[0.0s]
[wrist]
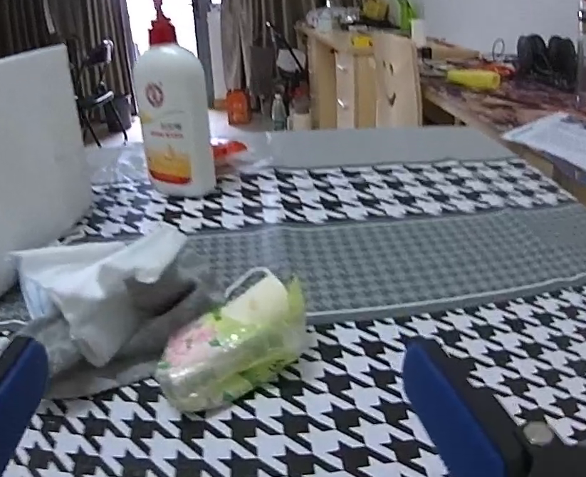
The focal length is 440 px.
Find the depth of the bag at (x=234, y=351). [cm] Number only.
19
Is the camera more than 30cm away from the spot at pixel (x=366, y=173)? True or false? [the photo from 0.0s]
True
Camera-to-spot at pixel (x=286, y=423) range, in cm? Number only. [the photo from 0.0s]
19
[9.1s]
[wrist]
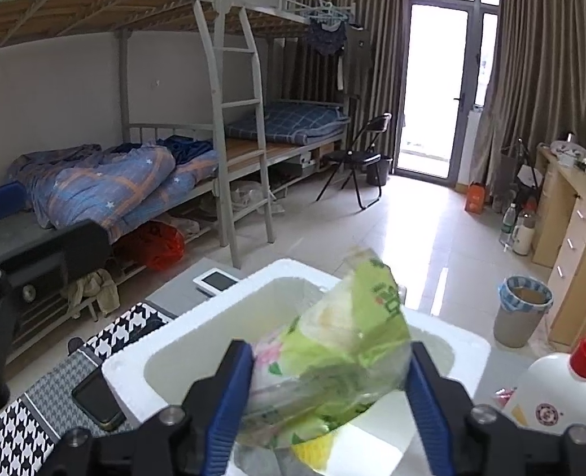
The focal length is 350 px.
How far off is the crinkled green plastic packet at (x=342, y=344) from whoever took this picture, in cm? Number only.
10
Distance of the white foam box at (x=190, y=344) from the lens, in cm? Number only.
21
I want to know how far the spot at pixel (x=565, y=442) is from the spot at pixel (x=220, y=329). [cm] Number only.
21
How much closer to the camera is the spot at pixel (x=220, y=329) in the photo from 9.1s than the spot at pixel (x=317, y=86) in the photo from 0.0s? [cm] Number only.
229
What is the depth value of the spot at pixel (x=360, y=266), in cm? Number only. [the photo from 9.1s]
11
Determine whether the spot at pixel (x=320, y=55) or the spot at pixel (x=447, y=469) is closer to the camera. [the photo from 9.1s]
spot at pixel (x=447, y=469)
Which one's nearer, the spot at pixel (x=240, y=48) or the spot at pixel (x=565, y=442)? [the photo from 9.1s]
spot at pixel (x=565, y=442)
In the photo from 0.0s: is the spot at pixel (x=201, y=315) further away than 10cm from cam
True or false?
True
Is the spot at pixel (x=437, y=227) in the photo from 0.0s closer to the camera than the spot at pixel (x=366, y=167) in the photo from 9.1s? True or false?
True
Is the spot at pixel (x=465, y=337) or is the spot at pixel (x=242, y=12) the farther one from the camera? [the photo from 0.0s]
spot at pixel (x=242, y=12)
